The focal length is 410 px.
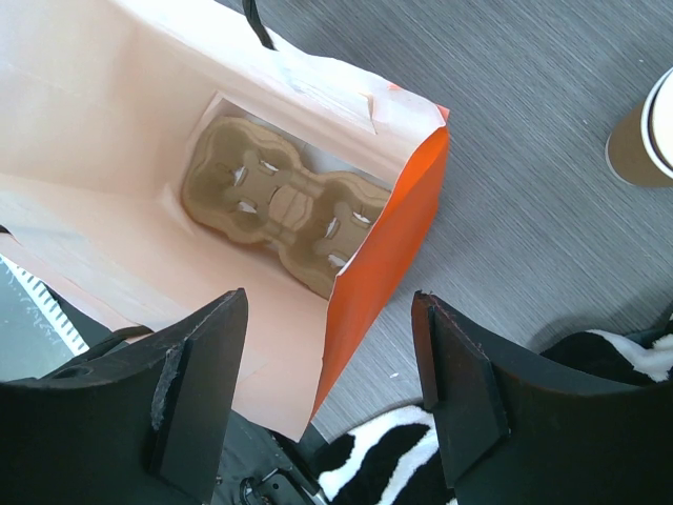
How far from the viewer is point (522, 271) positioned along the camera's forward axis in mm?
365

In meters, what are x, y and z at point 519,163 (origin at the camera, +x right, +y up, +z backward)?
(0.161, 0.078, -0.364)

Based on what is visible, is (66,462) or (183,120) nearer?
(66,462)

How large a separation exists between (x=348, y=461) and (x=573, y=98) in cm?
38.7

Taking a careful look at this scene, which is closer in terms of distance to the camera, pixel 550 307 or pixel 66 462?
pixel 66 462

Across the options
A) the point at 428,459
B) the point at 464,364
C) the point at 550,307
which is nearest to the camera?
the point at 464,364

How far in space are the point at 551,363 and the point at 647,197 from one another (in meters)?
0.35

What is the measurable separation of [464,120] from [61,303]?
47.0 cm

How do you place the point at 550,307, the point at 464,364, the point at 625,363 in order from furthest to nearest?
1. the point at 550,307
2. the point at 625,363
3. the point at 464,364

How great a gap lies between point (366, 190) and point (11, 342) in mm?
450

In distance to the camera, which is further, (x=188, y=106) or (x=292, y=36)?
(x=292, y=36)

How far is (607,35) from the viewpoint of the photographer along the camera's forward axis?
34.7cm

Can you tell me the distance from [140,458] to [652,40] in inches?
17.84

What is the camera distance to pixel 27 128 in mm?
256

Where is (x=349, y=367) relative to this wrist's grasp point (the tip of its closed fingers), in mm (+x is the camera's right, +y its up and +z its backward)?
(14, -94, -252)

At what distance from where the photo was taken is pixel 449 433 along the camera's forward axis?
0.11 metres

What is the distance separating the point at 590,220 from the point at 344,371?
0.26 m

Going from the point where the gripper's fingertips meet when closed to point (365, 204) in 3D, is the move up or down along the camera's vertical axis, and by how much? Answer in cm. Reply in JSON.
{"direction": "up", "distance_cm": 6.0}

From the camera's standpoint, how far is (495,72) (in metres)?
0.36

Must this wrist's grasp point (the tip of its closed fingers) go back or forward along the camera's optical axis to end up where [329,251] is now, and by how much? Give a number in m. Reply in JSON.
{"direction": "forward", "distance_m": 0.232}

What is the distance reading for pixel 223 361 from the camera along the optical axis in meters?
0.12

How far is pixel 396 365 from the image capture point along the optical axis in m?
0.39

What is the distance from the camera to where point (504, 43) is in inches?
14.29

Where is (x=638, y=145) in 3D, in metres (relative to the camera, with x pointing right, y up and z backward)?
(0.203, 0.072, -0.274)

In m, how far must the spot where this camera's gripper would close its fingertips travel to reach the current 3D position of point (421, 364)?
0.04

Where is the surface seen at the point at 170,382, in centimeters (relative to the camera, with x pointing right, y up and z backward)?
(-3.4, -2.6, -8.3)

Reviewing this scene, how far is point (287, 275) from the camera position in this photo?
0.39 meters
